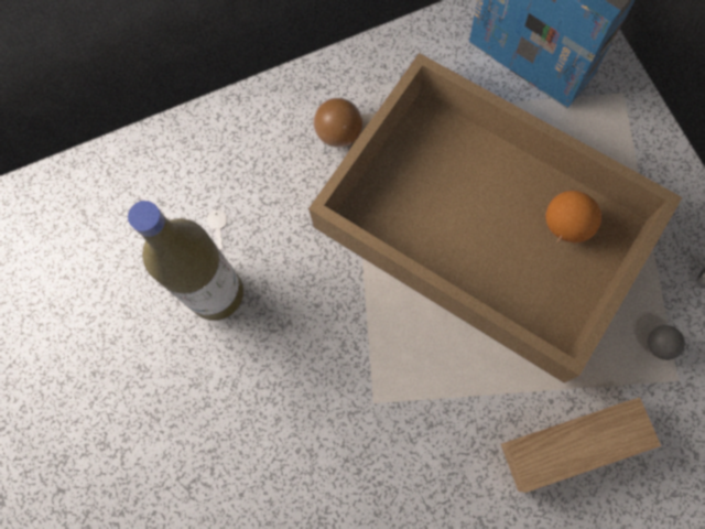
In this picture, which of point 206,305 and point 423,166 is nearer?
point 206,305

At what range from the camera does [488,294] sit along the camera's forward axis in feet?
3.10

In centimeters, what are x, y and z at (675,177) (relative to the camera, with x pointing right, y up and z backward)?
(43.5, 11.6, -98.1)

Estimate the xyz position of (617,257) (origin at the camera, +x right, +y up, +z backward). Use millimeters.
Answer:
(345, 9, -951)

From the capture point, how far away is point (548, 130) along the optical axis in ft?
3.04

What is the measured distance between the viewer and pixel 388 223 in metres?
0.98

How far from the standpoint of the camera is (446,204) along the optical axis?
3.218ft

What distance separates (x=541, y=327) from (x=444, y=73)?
35.3 centimetres

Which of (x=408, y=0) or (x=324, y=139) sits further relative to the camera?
(x=408, y=0)

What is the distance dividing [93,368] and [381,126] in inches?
19.18

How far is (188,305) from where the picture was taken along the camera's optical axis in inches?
34.45

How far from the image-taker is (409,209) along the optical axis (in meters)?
0.98

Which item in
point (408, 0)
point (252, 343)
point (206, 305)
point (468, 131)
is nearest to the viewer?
point (206, 305)

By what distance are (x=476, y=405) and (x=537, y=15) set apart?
486 millimetres

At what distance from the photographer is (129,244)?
98.7 centimetres

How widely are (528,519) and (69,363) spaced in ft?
1.99

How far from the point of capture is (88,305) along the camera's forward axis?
38.01 inches
